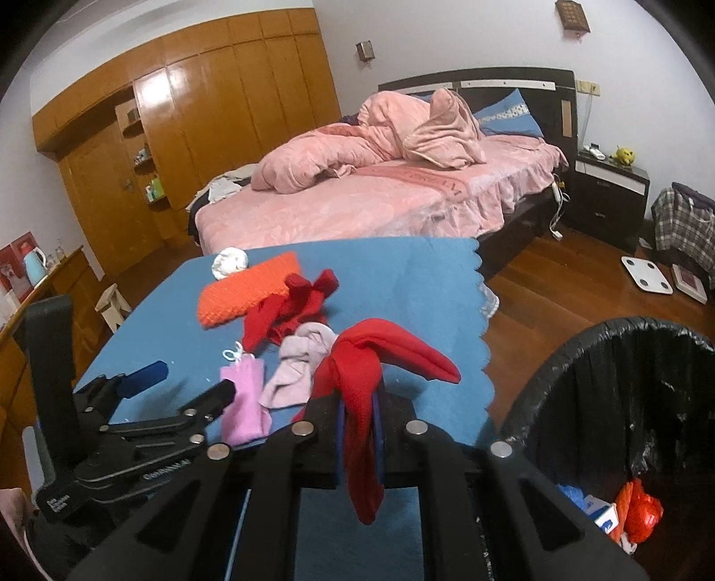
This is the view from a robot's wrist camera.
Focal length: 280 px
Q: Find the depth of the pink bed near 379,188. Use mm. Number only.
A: 789
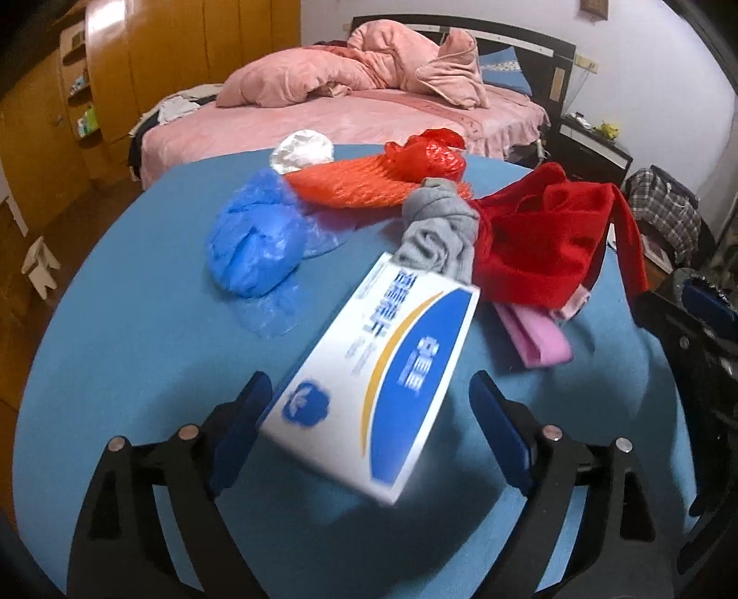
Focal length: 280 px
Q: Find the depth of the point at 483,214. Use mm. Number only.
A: 174
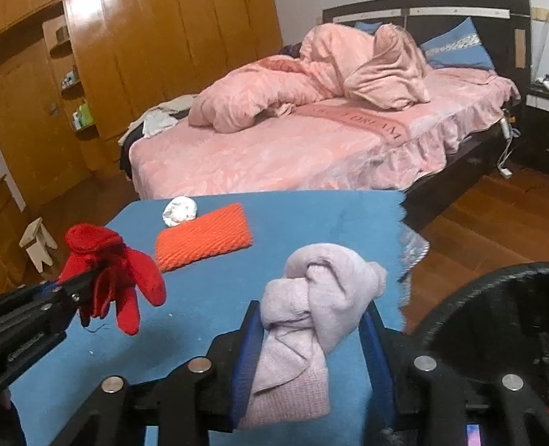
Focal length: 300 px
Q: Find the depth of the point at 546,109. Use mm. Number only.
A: 982
